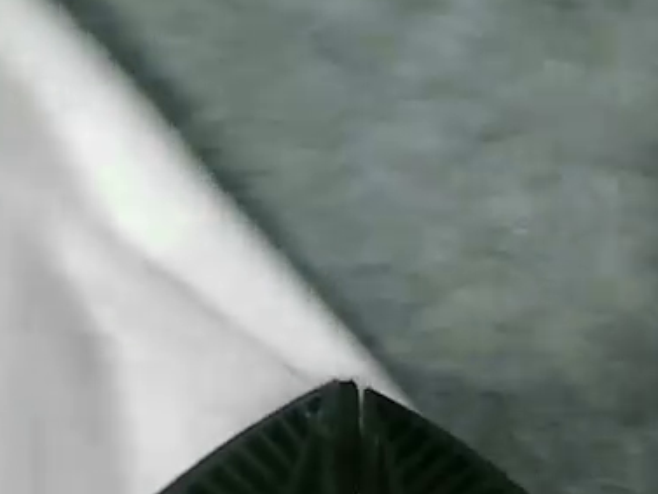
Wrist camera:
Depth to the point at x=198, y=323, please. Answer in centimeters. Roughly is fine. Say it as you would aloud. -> twelve centimetres
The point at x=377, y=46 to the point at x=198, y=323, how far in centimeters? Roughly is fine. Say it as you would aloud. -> five centimetres
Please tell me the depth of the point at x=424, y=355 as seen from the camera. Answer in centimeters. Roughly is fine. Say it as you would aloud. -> thirteen centimetres
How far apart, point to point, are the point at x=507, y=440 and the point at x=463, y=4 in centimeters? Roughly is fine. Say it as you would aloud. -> seven centimetres
